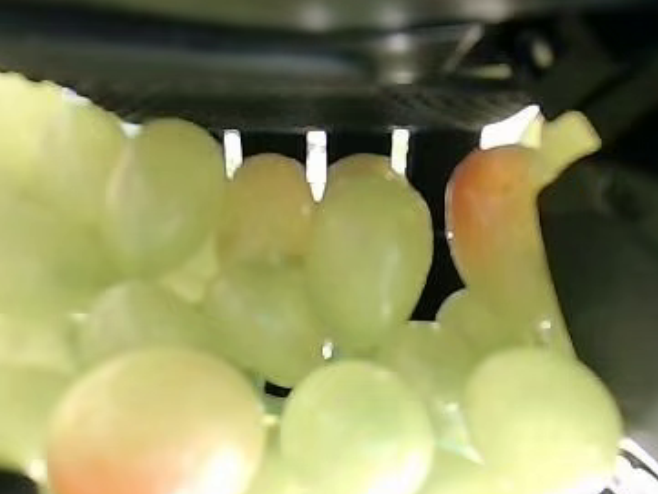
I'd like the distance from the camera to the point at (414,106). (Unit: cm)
roughly 7.6 cm
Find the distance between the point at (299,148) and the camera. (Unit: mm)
roughly 113 mm
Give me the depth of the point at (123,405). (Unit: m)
roughly 0.065 m
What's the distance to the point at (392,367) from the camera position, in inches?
roughly 3.6 in
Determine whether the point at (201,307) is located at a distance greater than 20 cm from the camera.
no
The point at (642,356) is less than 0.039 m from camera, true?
no
